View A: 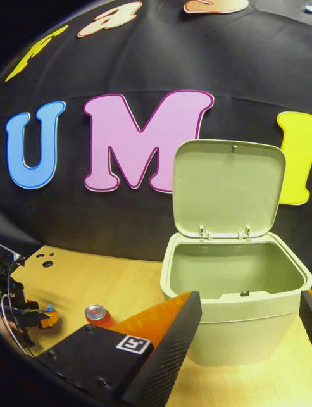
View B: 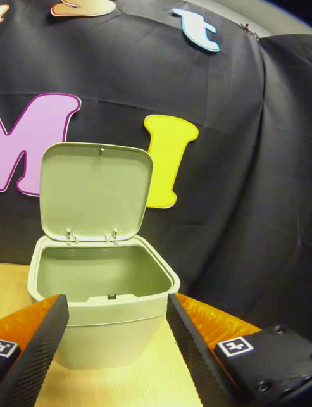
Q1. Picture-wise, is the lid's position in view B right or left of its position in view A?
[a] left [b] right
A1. [a] left

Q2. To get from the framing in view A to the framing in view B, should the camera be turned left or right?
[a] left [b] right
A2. [b] right

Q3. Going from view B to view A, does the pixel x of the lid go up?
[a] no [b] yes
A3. [b] yes

